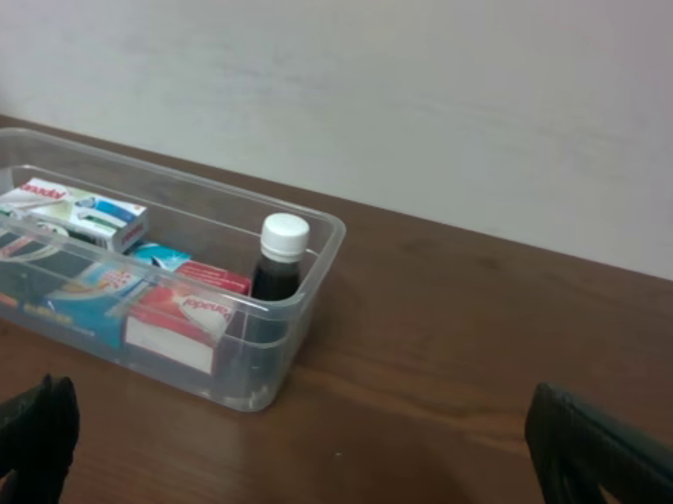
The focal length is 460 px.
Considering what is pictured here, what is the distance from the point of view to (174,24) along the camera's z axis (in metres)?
0.559

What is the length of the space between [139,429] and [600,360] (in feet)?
1.259

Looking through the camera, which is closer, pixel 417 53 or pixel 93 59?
pixel 417 53

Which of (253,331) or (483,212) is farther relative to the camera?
(483,212)

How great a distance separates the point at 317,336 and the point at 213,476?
0.144 m

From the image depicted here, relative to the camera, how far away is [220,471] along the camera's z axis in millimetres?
259

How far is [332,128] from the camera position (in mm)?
583

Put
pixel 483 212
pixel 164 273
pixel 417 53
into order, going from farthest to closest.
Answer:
pixel 483 212
pixel 417 53
pixel 164 273

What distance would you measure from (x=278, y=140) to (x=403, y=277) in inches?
10.33

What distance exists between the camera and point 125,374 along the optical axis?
0.302m

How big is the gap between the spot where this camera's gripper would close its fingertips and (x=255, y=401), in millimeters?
211

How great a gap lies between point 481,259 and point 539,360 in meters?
0.166

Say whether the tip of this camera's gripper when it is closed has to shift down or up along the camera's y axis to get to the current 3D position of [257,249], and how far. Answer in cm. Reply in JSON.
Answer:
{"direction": "up", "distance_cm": 3.6}

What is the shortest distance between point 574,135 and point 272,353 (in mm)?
446

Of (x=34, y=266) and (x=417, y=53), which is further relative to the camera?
(x=417, y=53)

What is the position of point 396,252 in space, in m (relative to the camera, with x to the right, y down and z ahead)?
(0.066, 0.001, 0.521)

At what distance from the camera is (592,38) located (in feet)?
1.592

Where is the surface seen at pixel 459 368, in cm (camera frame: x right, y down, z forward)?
(9.8, 9.4, 37.3)

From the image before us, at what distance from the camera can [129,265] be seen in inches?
9.90

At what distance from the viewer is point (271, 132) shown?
0.601 meters

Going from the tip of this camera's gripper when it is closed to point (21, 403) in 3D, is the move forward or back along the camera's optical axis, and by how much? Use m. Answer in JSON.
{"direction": "back", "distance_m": 0.020}

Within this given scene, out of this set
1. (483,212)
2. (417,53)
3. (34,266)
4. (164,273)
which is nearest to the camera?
(164,273)

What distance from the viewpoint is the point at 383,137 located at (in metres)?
0.576

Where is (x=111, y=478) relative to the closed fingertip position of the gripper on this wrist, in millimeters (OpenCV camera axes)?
(-117, 91, 147)

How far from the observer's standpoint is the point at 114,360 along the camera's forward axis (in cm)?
30.5

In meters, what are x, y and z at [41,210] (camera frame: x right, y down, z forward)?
(-0.237, -0.033, 0.346)

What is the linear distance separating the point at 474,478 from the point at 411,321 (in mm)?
151
